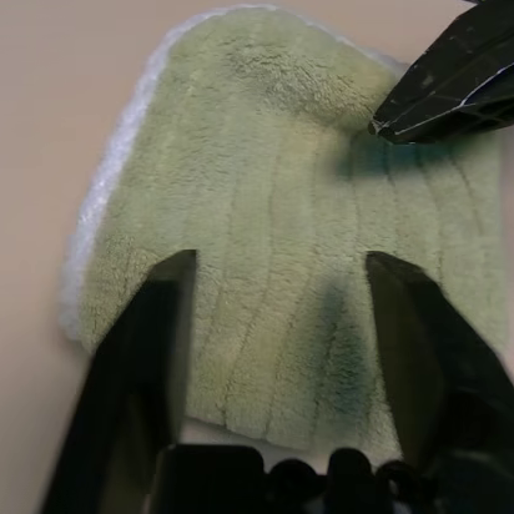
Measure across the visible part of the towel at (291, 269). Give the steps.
True size ~ 13.2 cm
Edge pixels: (219, 424), (391, 61)
Apparent size = sqrt((391 - 219)**2 + (424 - 61)**2) = 402 px
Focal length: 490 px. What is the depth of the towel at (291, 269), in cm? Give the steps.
Depth = focal length * true size / apparent size = 490 * 13.2 / 402 = 16.1 cm
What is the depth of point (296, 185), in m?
0.169
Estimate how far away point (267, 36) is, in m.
0.158
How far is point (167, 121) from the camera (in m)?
0.154
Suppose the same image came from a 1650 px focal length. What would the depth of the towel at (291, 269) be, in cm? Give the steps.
Depth = focal length * true size / apparent size = 1650 * 13.2 / 402 = 54.2 cm
